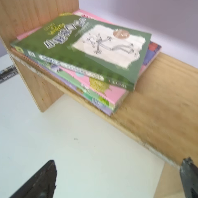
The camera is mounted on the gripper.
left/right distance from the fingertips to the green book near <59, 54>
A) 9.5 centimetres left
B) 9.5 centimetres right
A)
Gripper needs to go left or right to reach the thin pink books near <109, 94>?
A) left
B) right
A)
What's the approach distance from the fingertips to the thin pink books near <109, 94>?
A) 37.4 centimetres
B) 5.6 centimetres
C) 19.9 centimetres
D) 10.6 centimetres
D)
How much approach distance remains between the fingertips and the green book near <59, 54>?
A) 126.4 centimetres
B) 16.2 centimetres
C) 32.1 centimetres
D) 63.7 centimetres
B)
